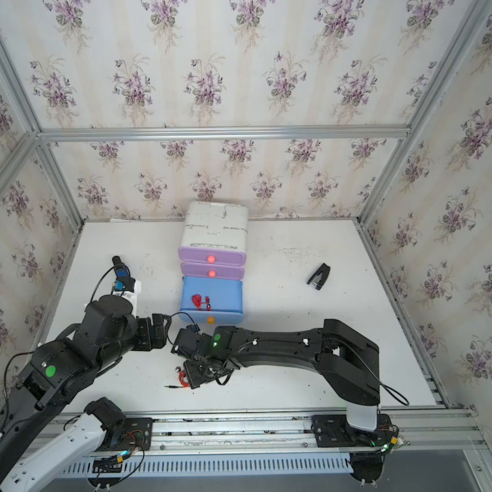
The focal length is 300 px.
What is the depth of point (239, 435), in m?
0.76
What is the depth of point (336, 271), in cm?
107.3
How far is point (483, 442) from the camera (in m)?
0.75
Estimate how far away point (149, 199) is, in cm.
119.4
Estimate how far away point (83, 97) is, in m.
0.90
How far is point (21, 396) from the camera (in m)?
0.42
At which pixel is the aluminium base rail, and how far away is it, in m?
(433, 432), 0.765 m
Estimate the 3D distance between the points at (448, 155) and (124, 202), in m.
1.09
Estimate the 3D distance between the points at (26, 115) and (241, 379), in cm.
99.2
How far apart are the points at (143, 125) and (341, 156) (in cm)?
69.4
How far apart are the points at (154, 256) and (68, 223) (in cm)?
39.9
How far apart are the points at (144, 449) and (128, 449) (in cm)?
3.8
